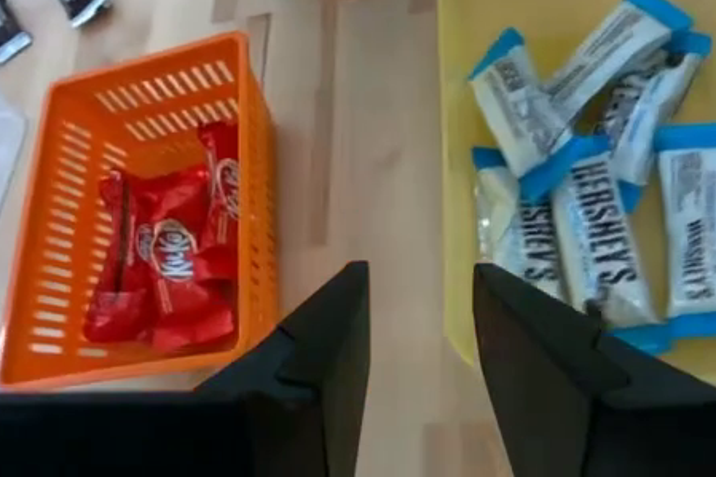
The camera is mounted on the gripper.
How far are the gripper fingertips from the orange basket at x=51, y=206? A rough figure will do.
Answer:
Around 213 mm.
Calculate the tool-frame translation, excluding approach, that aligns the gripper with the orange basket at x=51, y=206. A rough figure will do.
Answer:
Left: 165 mm / down: 33 mm.
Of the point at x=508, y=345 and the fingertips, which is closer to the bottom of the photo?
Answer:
The point at x=508, y=345.
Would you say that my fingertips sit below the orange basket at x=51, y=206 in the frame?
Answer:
Yes.
